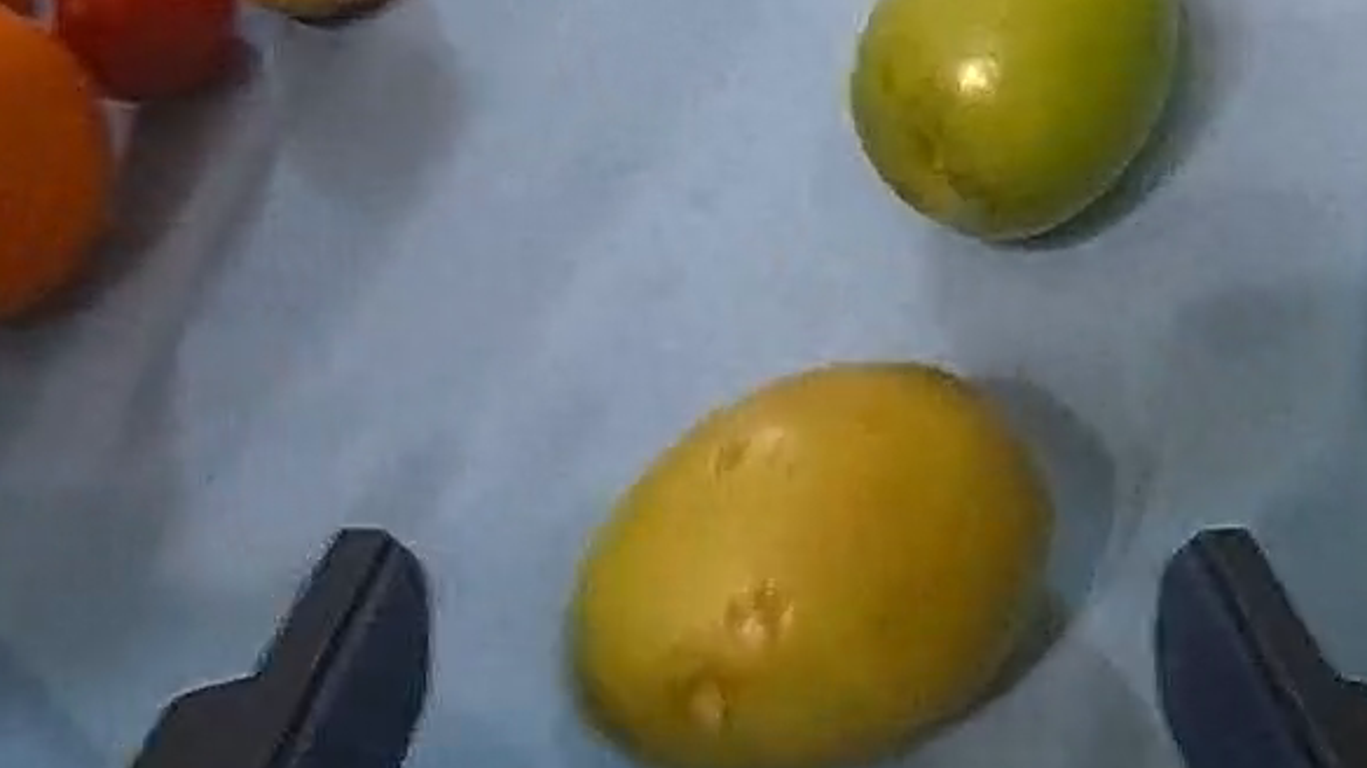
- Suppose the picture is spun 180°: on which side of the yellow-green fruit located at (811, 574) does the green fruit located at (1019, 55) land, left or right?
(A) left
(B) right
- A
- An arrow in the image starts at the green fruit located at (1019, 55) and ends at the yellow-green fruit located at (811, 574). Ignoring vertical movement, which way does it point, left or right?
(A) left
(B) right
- A
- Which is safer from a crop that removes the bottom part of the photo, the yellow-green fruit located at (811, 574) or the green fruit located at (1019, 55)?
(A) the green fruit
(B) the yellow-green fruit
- A
